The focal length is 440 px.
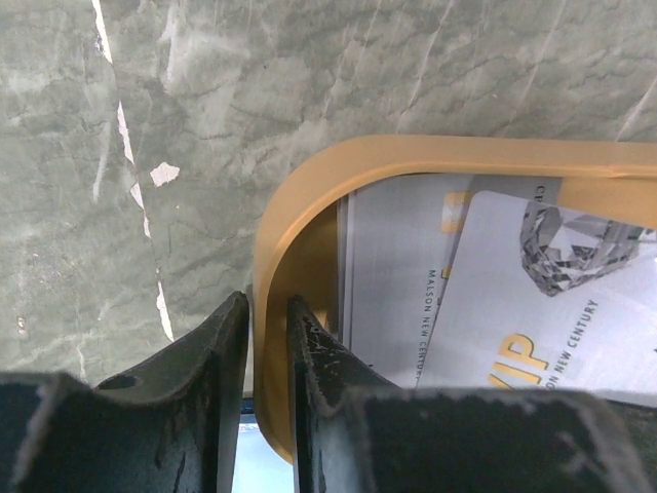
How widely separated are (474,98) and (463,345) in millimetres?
75

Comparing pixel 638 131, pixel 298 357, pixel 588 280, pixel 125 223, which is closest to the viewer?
pixel 298 357

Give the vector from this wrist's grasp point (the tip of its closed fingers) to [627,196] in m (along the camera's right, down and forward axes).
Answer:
(0.124, -0.036, 0.015)

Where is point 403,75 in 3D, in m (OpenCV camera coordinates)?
(0.022, -0.050, 0.133)

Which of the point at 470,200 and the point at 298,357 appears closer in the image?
the point at 298,357

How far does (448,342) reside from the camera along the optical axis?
5.19 inches

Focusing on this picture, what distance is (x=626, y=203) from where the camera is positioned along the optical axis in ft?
0.54

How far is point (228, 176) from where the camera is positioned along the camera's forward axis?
0.442 ft

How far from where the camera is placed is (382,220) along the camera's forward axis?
0.11 metres

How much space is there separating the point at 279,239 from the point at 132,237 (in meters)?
0.06

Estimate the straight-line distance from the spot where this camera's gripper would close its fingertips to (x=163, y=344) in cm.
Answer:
4.3

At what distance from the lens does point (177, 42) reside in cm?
11.7

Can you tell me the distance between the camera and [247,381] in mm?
168

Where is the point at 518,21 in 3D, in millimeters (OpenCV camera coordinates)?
(55, -65, 134)

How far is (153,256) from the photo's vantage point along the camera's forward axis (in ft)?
0.46

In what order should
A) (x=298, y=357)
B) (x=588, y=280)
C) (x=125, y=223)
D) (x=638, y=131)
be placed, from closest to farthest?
(x=298, y=357) < (x=588, y=280) < (x=125, y=223) < (x=638, y=131)

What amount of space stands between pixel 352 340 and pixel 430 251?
1.30 inches

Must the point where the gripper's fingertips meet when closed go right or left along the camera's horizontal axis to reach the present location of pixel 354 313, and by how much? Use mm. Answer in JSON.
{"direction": "right", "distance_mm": 28}

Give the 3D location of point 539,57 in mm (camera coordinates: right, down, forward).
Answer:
(63, -57, 139)

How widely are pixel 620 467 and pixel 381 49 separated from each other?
120 mm

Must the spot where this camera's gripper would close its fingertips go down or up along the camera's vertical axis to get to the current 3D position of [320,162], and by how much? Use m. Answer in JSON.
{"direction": "up", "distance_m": 0.041}

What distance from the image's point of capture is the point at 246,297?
0.15 metres

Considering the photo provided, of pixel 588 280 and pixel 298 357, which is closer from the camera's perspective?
pixel 298 357

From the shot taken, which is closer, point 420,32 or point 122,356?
point 420,32

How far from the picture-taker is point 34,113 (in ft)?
0.38
